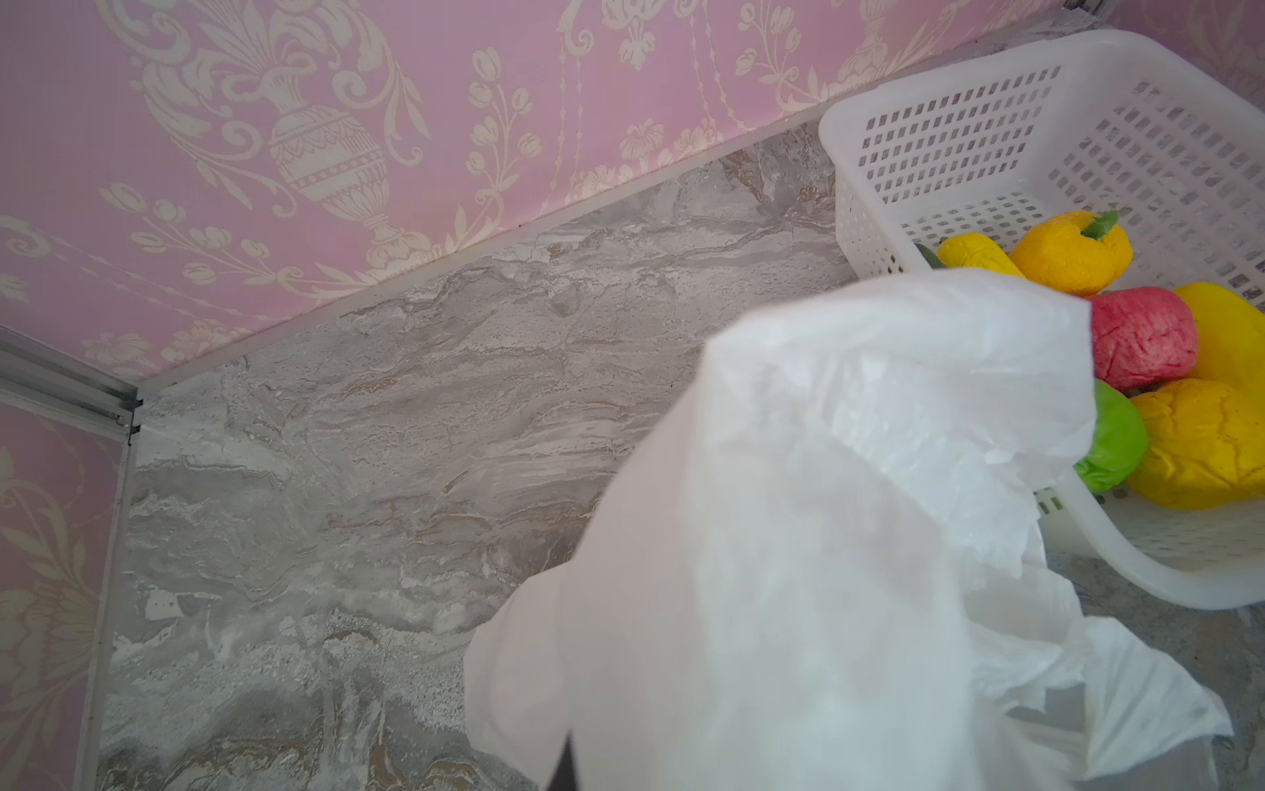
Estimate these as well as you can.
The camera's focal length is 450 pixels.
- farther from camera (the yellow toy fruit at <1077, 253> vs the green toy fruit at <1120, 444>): The yellow toy fruit.
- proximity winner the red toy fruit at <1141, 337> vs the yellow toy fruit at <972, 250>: The red toy fruit.
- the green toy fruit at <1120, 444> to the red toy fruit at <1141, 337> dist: 80 millimeters.
